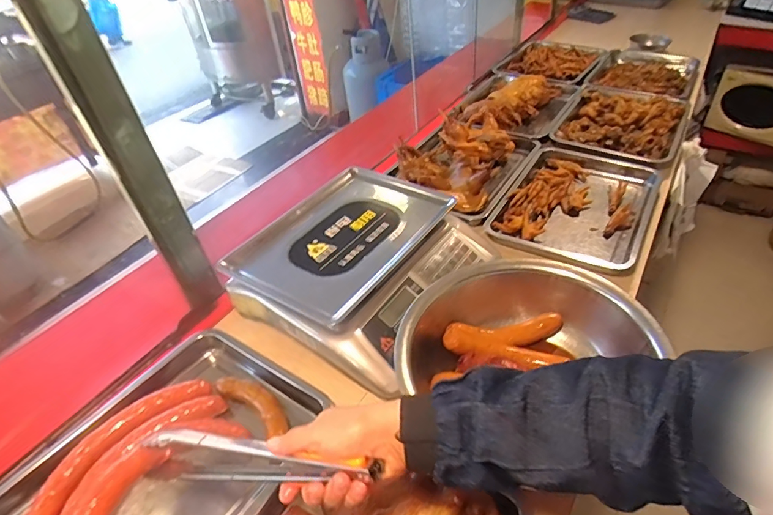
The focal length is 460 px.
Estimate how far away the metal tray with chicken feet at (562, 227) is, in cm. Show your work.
Endpoints: (490, 212), (639, 255)
Real span ~ 33.0 cm
Span in pixels = sqrt((639 - 490)**2 + (255 - 212)**2) = 155 px
Depth = focal length * real span / span in pixels = 460 * 33.0 / 155 = 97.9 cm
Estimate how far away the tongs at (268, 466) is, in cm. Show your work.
Endpoints: (169, 457), (379, 464)
Real span ~ 21.5 cm
Span in pixels = sqrt((379 - 169)**2 + (464 - 457)**2) = 210 px
Depth = focal length * real span / span in pixels = 460 * 21.5 / 210 = 47.1 cm
